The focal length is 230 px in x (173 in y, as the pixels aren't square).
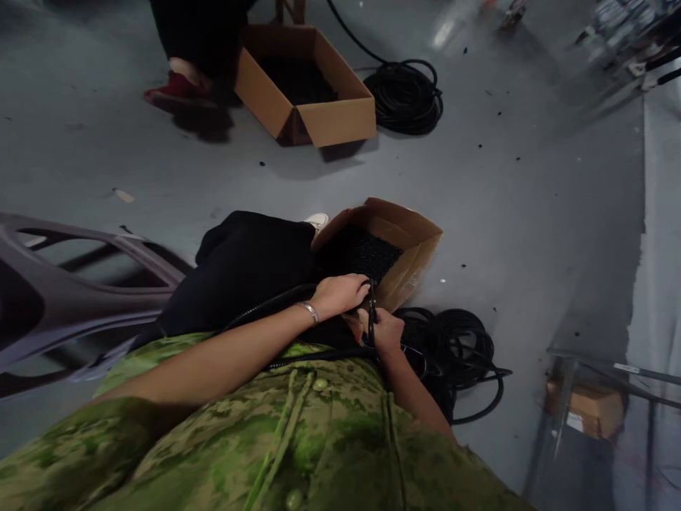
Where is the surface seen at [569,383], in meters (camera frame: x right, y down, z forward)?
(1.093, 0.817, 0.922)

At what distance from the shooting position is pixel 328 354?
339 mm

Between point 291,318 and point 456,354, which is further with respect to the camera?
point 456,354

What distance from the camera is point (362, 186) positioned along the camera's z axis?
1021 mm

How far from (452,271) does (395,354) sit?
0.76 m

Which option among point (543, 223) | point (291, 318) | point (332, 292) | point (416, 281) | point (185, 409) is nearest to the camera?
point (185, 409)

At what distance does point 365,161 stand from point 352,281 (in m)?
0.91

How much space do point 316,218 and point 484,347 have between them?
40.58 inches

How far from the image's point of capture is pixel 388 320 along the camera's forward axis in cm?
42.6

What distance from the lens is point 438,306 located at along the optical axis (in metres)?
0.97

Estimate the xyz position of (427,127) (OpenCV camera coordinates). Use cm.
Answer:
(46.3, -89.3, 113.5)

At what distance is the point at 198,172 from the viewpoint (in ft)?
2.84

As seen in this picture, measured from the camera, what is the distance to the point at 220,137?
35.31 inches

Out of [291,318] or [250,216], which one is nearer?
[291,318]

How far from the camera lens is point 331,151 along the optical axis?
38.98 inches

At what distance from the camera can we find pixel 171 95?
704mm

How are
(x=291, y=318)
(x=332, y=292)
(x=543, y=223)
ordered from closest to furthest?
1. (x=291, y=318)
2. (x=332, y=292)
3. (x=543, y=223)

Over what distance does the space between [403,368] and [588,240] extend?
77.73 inches

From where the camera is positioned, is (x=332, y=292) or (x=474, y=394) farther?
(x=474, y=394)

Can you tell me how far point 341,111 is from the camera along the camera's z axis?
0.81 metres

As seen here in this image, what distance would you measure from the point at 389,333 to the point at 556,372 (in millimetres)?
1368

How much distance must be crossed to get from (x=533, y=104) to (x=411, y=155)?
4.445ft

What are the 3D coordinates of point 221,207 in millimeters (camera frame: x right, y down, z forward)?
(-412, -227, 881)
